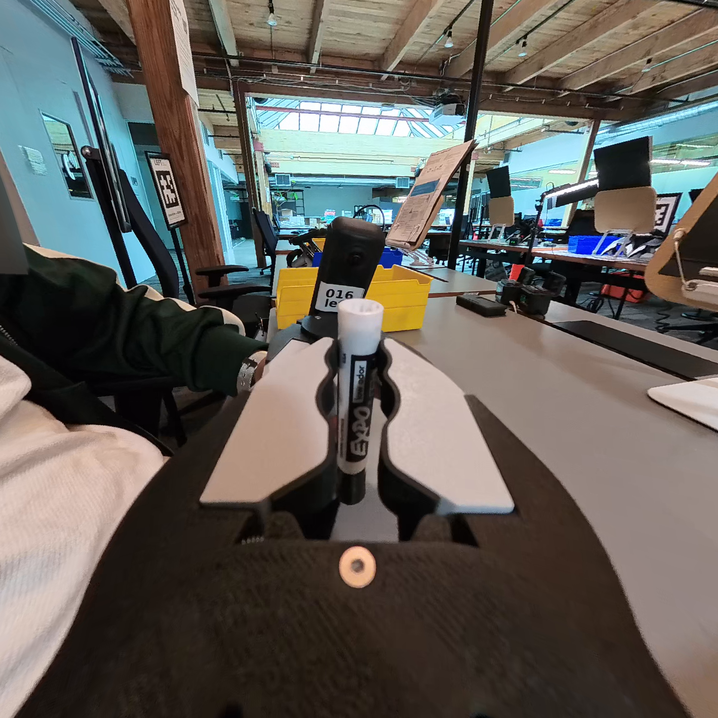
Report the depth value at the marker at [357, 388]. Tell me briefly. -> 13.4 cm.
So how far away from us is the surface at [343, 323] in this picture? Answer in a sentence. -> I'd say 12.1 cm.
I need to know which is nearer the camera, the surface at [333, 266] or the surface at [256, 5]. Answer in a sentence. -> The surface at [333, 266] is nearer.
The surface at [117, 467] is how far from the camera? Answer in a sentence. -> That's 23.2 cm.
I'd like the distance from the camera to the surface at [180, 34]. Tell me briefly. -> Roughly 140.5 cm from the viewpoint.
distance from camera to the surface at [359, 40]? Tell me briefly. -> 448.3 cm.
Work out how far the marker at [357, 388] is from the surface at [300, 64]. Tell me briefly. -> Approximately 627.8 cm.
